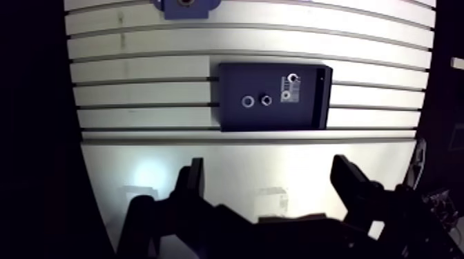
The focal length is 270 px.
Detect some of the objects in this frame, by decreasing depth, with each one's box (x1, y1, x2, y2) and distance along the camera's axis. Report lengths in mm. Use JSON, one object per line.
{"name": "silver metal nut", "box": [242, 95, 255, 108], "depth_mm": 495}
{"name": "dark blue plastic tray", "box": [219, 63, 332, 132], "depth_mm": 492}
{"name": "silver metal nut", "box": [260, 95, 272, 106], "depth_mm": 492}
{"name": "silver metal nut", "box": [287, 73, 300, 83], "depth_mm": 476}

